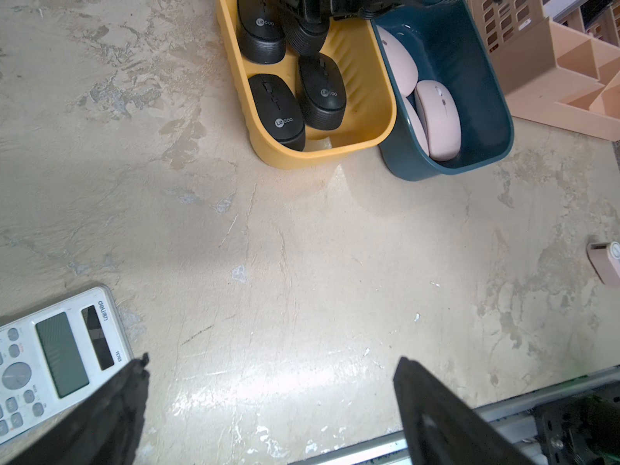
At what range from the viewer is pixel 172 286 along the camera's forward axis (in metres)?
0.24

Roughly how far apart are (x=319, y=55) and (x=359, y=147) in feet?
0.40

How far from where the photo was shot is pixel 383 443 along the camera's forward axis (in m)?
0.30

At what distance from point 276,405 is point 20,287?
9.83 inches

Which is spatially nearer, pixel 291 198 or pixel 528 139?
pixel 291 198

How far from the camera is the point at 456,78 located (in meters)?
0.39

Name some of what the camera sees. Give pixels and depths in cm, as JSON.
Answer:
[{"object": "blue bin", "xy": [480, 81], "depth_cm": 36.8}, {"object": "tabletop", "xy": [278, 241], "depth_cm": 28.4}, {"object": "calculator", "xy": [17, 363], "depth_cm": 17.5}]

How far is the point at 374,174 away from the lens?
34.7cm

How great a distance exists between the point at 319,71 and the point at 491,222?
1.041 feet

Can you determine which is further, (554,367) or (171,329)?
(554,367)

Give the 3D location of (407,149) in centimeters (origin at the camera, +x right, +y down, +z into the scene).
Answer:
(10.6, -8.7, 30.5)

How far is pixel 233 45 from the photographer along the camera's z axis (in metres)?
0.23

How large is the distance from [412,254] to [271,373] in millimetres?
216

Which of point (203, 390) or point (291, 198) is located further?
point (291, 198)

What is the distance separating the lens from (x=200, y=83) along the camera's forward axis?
277 mm

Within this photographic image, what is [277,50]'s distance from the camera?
29.1 cm

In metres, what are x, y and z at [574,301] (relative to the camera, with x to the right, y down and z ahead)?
(0.396, 0.098, 0.450)

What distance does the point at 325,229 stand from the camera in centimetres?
30.9
